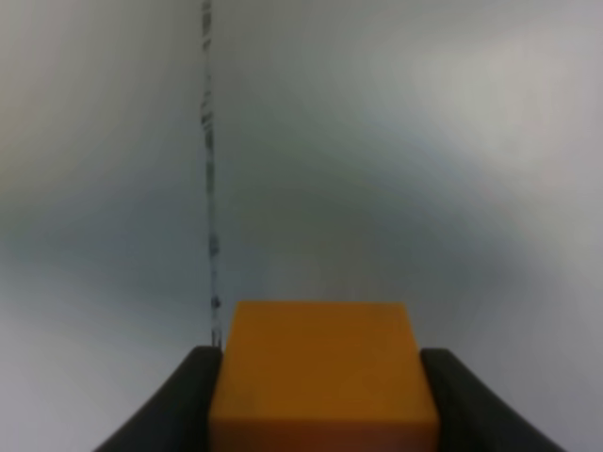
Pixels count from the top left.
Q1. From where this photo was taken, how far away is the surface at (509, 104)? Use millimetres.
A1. Around 150 millimetres.

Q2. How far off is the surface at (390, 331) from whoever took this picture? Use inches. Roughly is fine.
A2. Maybe 5 inches.

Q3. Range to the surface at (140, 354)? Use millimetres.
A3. The surface at (140, 354) sits about 179 millimetres away.

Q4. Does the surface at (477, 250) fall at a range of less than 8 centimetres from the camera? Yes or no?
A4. No

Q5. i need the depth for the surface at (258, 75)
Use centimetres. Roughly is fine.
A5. The depth is 15 centimetres.

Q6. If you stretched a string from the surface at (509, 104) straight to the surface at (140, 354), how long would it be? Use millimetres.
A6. It comes to 130 millimetres.

